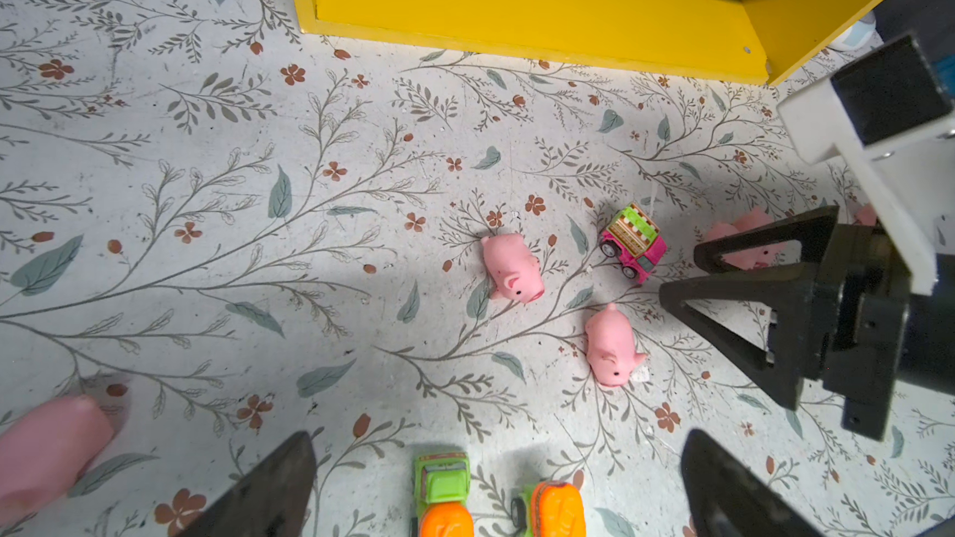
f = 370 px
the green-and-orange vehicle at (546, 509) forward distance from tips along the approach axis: 5 centimeters
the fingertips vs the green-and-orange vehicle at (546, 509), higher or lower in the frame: higher
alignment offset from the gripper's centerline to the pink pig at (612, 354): right 7 centimeters, then down 8 centimeters
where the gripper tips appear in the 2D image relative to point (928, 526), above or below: above
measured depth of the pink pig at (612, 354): 23 centimeters
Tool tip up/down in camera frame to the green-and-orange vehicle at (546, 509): down
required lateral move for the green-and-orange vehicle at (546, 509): right
